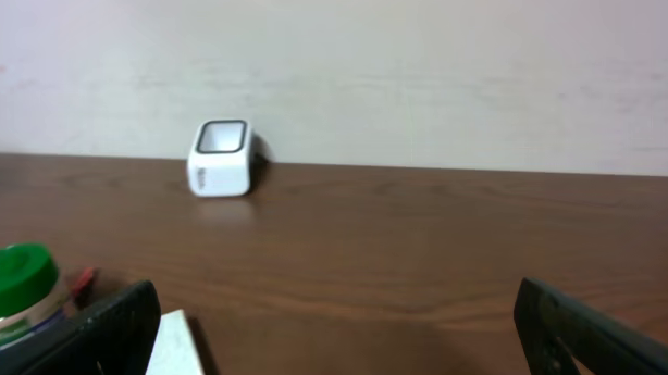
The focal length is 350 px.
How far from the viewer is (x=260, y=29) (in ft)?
1.747

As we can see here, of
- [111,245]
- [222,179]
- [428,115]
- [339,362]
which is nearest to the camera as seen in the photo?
[339,362]

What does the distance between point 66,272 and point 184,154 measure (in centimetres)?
30.6

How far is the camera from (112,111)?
2.065ft

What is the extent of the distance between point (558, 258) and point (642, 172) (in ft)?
1.004

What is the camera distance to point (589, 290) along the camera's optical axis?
0.342 m

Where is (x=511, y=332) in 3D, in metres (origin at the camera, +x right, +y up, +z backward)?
(0.153, -0.125, -0.304)

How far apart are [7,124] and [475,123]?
866mm

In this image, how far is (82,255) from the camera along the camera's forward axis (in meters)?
0.410

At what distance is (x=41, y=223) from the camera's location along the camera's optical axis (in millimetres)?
474

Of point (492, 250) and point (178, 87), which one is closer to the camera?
point (492, 250)

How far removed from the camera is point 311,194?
528 millimetres

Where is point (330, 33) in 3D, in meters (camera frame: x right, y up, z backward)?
(-0.006, 0.230, -0.521)

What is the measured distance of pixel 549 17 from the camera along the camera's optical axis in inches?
18.64

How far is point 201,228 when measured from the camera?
454mm

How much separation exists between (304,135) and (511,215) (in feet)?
1.115

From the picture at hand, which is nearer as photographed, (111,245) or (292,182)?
(111,245)

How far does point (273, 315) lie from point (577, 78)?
20.52 inches

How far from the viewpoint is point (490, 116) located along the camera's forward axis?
543 mm

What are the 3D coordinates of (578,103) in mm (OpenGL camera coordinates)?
(362, 124, -517)

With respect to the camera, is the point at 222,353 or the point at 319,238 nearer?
the point at 222,353

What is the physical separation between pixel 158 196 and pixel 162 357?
32.3cm

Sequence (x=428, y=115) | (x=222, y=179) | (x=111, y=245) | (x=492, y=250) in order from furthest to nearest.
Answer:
(x=428, y=115), (x=222, y=179), (x=111, y=245), (x=492, y=250)
